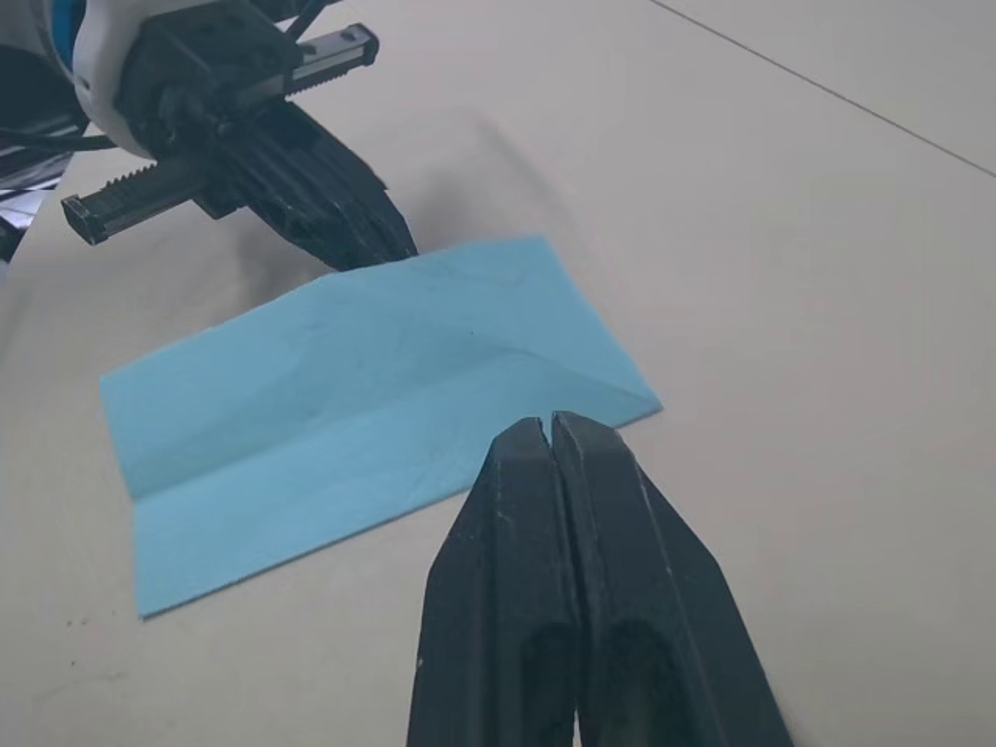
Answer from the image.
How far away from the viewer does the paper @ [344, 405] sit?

About 17.5 centimetres.

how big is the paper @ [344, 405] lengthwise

About 14.6 centimetres.

